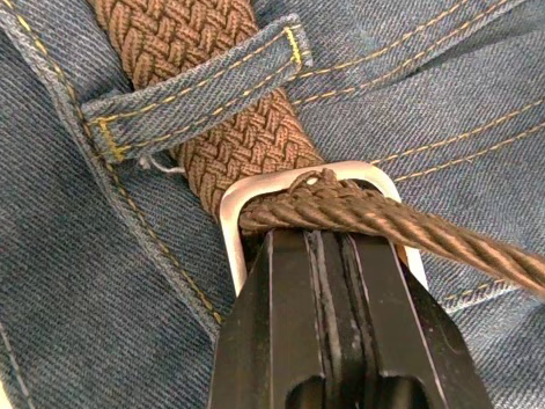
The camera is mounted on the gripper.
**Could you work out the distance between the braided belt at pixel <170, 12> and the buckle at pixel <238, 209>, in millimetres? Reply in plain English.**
The distance is about 42mm.

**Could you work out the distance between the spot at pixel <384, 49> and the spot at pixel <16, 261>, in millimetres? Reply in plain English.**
The distance is about 97mm.

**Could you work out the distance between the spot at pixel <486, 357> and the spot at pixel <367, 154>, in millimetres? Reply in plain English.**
The distance is about 58mm.

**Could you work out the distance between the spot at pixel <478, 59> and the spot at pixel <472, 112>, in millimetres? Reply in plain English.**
The distance is about 16mm.

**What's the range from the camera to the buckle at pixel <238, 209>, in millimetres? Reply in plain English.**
87mm or so.

